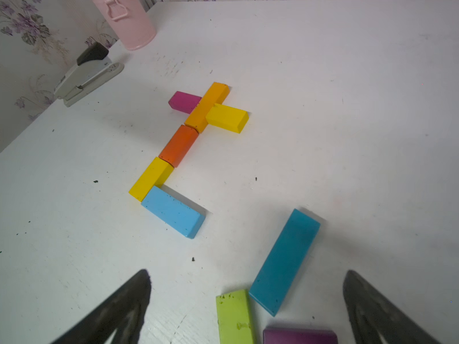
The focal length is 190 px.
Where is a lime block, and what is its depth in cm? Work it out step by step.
Pixel: (234, 315)
Edges: (217, 319), (251, 316)
Apparent size = sqrt((251 - 217)**2 + (319 - 316)**2) = 34 px
Real size ~ 3.1 cm
Distance from the camera = focal length * real size / apparent size = 190 * 3.1 / 34 = 17.3 cm
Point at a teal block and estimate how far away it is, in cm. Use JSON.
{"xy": [286, 259], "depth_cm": 18.7}
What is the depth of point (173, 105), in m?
0.338
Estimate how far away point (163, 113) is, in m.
0.351
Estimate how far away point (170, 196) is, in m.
0.250
